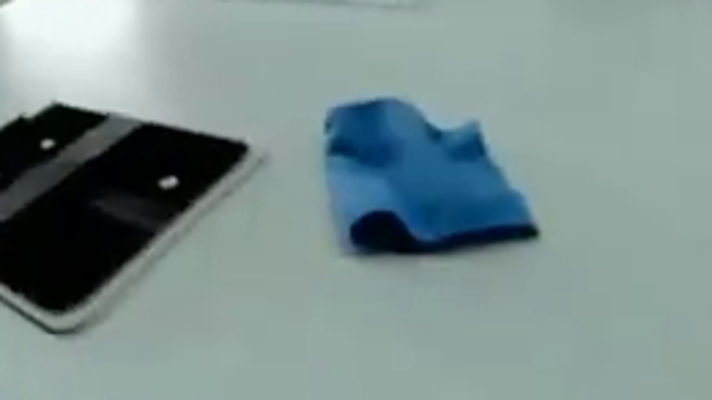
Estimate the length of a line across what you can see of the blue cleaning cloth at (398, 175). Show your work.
Real span ≈ 8.8 cm
Endpoints: (327, 175), (502, 175)
Apparent span = 502 - 327 = 175 px
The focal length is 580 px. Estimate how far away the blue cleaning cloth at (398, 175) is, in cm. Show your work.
Distance = focal length × real span / apparent span = 580 × 8.8 / 175 = 29.2 cm
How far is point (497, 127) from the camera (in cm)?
34.8
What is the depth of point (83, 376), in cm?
20.0
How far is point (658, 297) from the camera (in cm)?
21.8
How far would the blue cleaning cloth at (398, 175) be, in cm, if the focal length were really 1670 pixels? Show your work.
Distance = focal length × real span / apparent span = 1670 × 8.8 / 175 = 84.0 cm
